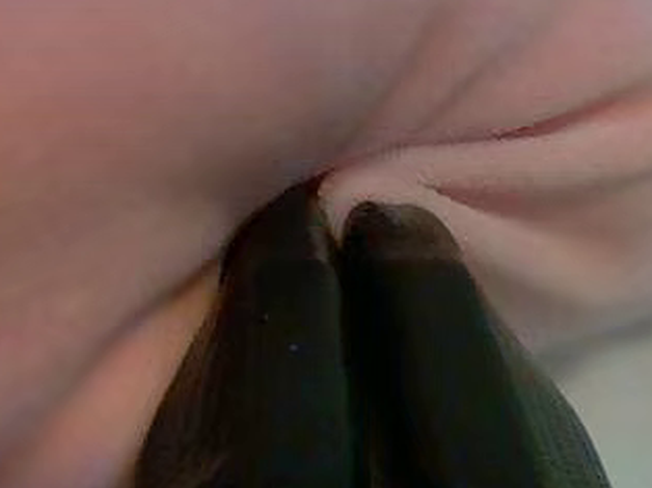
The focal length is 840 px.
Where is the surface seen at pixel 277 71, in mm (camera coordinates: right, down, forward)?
(-4, -16, 76)

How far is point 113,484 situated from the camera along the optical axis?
7.1 centimetres

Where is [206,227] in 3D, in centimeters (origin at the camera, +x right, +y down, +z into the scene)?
(-1.1, -0.2, 7.8)

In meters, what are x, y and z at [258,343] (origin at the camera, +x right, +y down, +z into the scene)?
(-0.005, 0.008, 0.066)

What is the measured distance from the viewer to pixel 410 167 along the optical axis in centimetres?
10.2

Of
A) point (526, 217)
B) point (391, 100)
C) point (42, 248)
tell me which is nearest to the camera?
point (42, 248)

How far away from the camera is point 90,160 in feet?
0.222

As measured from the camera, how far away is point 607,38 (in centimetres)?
11.6

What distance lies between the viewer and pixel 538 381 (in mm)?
71

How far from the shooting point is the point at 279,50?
0.075 m

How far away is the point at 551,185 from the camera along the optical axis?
0.115 meters

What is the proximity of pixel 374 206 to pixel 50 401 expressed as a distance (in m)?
0.035

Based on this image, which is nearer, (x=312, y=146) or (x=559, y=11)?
(x=312, y=146)

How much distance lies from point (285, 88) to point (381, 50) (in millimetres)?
14

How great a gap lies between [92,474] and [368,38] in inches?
1.89

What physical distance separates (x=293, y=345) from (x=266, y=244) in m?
0.013

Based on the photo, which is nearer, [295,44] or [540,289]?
[295,44]

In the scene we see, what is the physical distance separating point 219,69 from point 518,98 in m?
0.050

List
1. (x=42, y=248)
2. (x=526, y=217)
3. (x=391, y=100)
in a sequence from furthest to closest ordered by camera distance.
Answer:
(x=526, y=217), (x=391, y=100), (x=42, y=248)

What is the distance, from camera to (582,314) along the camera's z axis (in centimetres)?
13.7

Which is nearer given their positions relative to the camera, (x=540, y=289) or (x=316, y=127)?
(x=316, y=127)

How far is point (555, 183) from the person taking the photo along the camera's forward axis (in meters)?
0.116
